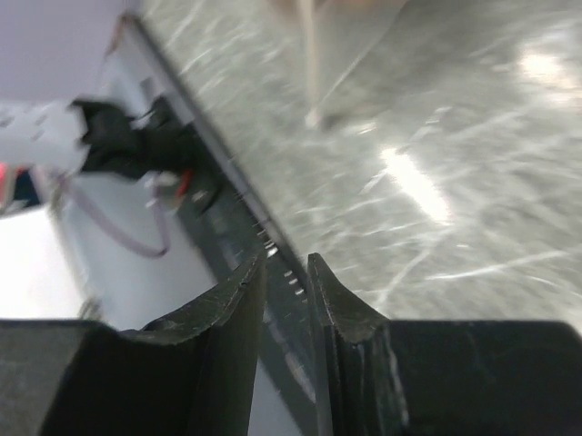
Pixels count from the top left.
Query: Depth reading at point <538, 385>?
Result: It's roughly 3.0 centimeters from the lens.
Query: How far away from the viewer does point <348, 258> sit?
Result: The camera is 35.8 centimeters from point <348, 258>.
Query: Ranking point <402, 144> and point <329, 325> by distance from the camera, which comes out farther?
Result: My answer is point <402, 144>.
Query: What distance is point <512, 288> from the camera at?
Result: 26.6 centimeters.
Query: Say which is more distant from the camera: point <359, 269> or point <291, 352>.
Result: Point <291, 352> sits farther back.
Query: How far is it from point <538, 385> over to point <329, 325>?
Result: Somewhere around 4.7 centimeters.
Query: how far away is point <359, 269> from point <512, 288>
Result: Just about 13.2 centimeters.
